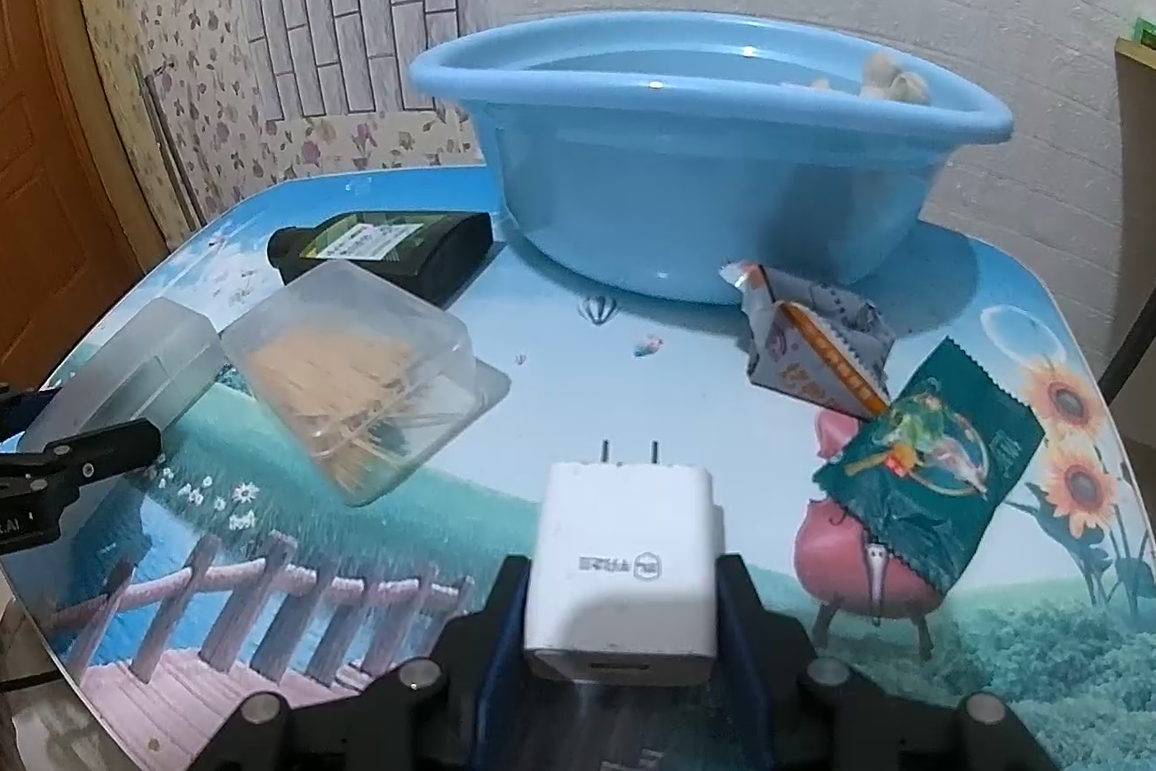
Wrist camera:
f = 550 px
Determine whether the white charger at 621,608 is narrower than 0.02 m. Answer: No
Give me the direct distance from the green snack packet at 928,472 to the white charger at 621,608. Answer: Roughly 0.098 m
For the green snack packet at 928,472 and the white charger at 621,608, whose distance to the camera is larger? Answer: The green snack packet
